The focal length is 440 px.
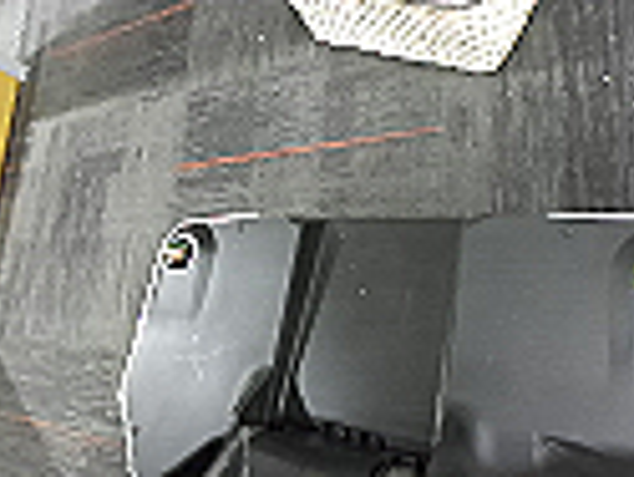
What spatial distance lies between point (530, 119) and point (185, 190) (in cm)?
71.7

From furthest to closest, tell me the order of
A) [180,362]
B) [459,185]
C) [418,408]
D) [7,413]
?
[7,413], [459,185], [180,362], [418,408]

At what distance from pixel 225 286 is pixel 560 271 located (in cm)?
36.9

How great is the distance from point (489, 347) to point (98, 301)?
969 mm

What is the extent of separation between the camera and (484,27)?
2.069 ft

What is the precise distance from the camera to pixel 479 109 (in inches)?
28.92

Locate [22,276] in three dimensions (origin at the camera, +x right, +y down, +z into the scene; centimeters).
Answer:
(-83.0, 10.8, 124.5)

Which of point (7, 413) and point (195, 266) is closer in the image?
point (195, 266)

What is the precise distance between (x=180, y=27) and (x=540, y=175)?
94.2cm

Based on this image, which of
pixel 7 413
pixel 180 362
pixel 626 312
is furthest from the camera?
pixel 7 413

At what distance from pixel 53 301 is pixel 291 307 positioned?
92.4 cm

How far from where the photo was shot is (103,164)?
117.4cm

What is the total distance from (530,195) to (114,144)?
1.009 m

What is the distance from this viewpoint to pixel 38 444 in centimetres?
107.1

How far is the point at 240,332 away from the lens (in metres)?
0.526

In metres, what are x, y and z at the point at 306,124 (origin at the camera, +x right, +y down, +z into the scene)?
(-0.020, -0.229, 0.893)

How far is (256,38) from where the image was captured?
1.006 m

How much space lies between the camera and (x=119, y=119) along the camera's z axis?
118.0cm

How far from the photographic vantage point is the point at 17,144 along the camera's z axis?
1.400 metres

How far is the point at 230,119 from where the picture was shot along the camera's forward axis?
3.260ft

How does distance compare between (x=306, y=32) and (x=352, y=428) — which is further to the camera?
(x=306, y=32)

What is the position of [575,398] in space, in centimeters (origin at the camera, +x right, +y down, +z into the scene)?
(20.7, 12.8, 35.1)

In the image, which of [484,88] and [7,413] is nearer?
[484,88]
